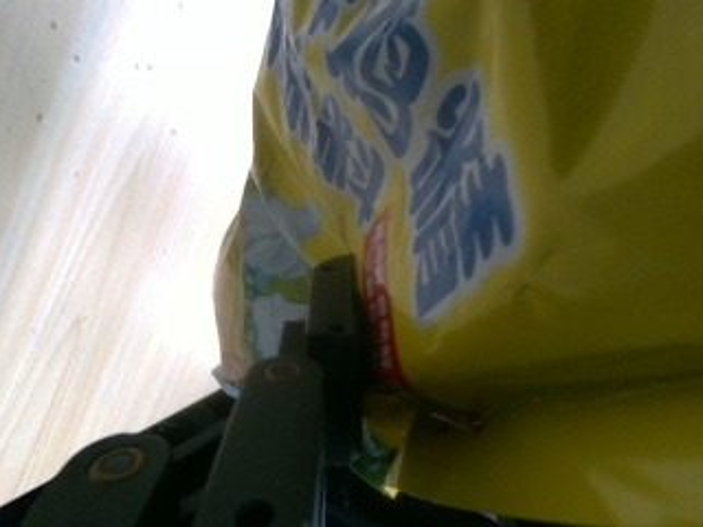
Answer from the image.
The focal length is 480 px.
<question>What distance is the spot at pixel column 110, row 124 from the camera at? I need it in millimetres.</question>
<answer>228mm</answer>
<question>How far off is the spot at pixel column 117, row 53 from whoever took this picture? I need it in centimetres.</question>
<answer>21.4cm</answer>
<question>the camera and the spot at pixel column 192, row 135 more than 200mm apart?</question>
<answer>yep</answer>
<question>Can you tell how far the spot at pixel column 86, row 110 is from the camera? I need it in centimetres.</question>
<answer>21.2cm</answer>
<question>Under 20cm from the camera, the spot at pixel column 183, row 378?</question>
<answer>nope</answer>
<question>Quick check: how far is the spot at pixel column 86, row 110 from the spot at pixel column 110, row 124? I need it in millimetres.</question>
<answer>16mm</answer>
